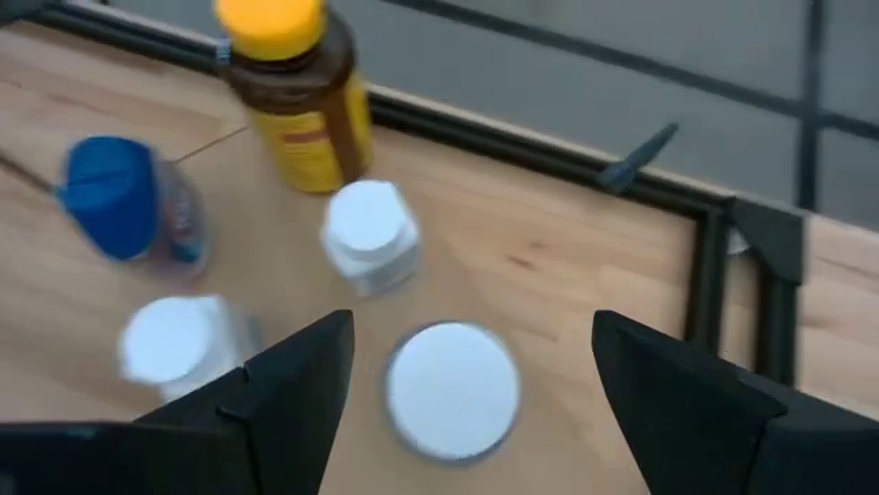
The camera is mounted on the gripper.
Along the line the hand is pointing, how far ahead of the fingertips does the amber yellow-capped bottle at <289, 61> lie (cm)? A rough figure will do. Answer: Roughly 14 centimeters
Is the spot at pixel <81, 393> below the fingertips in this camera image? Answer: Yes
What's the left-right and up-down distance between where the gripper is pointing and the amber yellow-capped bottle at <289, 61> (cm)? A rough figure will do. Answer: Left: 8 centimeters; up: 7 centimeters
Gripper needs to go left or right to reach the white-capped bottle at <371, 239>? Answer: Left
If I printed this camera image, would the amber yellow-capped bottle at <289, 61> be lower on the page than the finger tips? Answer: No
